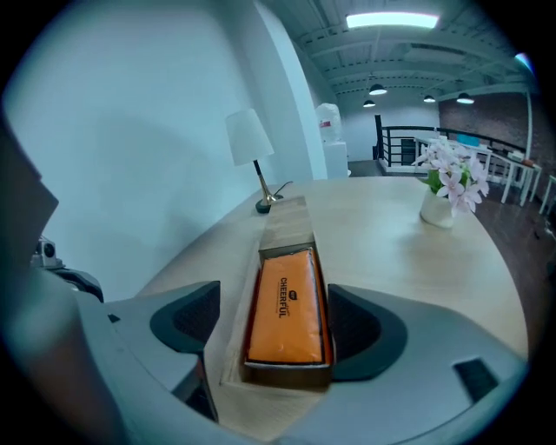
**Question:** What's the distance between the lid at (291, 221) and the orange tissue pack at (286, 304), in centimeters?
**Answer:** ~18.6 cm

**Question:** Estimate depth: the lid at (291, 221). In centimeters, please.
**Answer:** ~29.4 cm

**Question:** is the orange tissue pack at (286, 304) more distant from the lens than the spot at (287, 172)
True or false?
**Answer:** false

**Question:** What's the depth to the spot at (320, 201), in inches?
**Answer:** ~19.0 in

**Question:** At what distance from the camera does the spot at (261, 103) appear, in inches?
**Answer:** ~32.0 in

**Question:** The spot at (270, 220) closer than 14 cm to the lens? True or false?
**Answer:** false

